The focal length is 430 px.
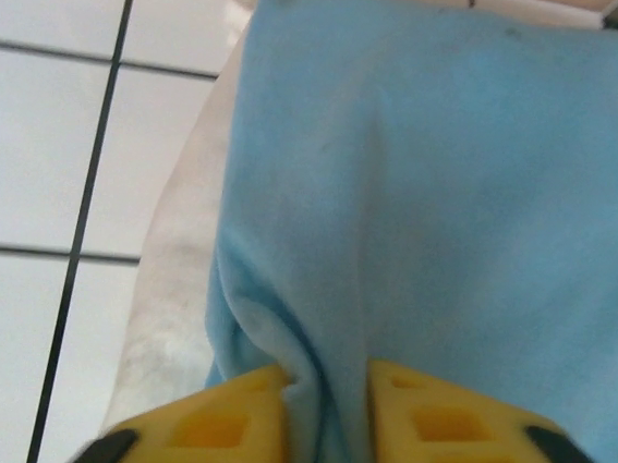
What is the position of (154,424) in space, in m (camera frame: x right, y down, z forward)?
(-0.024, 0.029, 0.066)

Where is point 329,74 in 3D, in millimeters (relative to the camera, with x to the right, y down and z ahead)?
(7, -54, 146)

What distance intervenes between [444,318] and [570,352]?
0.050 m

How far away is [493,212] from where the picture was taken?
15.1 cm

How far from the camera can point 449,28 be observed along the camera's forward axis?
166mm

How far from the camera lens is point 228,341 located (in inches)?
4.15

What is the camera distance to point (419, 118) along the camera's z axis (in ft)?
0.492

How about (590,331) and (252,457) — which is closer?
(252,457)

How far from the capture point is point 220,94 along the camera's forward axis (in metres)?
0.168

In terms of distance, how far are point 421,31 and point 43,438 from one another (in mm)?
221

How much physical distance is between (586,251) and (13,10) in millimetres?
283

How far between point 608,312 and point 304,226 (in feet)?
0.393

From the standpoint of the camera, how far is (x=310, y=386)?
0.085 meters

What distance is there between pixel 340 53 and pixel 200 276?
0.299ft

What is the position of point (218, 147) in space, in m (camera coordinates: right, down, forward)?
(-0.033, -0.031, 0.158)

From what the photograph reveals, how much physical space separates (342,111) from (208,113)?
56 mm

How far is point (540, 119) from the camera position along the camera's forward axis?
0.531 feet

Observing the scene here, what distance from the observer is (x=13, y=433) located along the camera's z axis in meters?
0.175

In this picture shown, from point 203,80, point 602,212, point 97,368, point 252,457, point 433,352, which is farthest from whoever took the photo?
point 203,80

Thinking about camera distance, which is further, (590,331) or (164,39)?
(164,39)

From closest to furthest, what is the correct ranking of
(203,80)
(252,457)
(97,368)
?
1. (252,457)
2. (97,368)
3. (203,80)

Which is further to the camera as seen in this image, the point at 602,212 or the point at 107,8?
the point at 107,8

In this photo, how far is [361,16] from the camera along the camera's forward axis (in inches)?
6.29
